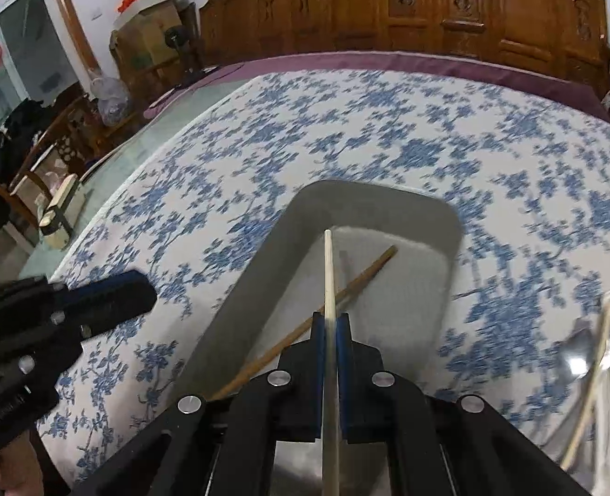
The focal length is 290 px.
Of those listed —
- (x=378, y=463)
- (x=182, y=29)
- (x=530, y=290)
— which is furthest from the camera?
(x=182, y=29)

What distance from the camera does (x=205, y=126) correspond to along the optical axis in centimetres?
50.9

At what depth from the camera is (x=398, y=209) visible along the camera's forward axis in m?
0.20

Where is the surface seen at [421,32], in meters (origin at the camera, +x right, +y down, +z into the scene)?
(0.429, -0.847, 0.814)

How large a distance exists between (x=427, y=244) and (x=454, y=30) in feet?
3.51

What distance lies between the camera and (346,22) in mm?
954

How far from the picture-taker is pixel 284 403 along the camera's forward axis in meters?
0.07

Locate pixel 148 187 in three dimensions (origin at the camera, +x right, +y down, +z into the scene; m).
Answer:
(-0.262, -0.100, 0.420)

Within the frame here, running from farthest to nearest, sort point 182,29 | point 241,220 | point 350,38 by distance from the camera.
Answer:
1. point 182,29
2. point 350,38
3. point 241,220

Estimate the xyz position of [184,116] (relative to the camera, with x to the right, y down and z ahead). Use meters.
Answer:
(-0.305, -0.324, 0.613)

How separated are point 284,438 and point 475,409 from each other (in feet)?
0.17

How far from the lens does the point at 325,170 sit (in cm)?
31.3

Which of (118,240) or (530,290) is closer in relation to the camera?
(530,290)

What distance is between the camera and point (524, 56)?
24.53 inches

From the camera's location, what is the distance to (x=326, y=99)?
44.2cm

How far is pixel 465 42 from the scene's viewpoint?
73.8cm

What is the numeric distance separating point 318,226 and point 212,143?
0.31 m

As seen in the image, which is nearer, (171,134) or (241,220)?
(241,220)

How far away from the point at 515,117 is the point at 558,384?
369mm

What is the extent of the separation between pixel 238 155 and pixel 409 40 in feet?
3.21

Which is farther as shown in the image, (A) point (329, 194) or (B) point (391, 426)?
(A) point (329, 194)

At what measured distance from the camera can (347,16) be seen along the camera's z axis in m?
0.93

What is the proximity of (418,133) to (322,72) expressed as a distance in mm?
347
